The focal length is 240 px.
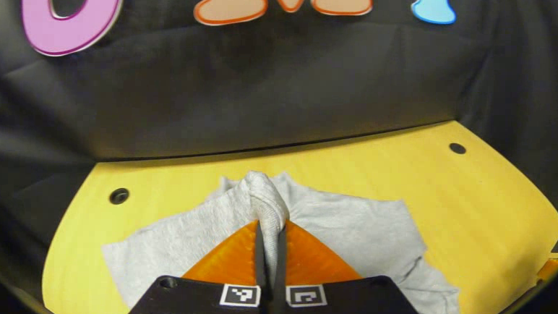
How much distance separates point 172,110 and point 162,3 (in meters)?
0.217

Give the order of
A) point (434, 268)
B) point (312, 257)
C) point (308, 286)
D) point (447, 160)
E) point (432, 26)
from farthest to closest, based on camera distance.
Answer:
point (447, 160) > point (432, 26) > point (434, 268) > point (312, 257) > point (308, 286)

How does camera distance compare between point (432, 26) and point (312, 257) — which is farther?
point (432, 26)

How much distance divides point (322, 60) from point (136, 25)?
330 millimetres

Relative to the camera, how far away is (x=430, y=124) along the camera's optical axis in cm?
57.0

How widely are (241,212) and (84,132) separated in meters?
0.388

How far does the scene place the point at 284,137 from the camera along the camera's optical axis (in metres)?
0.486

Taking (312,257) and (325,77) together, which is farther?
(325,77)

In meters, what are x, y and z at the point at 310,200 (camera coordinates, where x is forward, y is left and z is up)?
(0.374, -0.051, -0.083)

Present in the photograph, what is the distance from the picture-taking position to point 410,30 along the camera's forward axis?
35.9cm

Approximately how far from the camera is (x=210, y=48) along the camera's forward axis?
31.9cm

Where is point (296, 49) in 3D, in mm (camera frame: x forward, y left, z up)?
(355, -32, 207)

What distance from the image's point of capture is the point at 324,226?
338 millimetres

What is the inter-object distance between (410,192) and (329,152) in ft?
0.666

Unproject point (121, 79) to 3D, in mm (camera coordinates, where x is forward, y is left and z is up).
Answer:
(313, 275, 141)

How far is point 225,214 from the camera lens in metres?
0.349

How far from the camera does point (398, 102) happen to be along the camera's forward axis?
0.480 meters

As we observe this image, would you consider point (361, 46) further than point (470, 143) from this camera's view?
No

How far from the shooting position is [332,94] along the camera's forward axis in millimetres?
437

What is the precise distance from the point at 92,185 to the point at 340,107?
0.596m

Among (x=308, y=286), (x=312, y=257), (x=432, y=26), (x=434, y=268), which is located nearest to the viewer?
(x=308, y=286)

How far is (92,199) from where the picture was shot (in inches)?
14.67

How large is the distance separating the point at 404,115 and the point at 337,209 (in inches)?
13.25
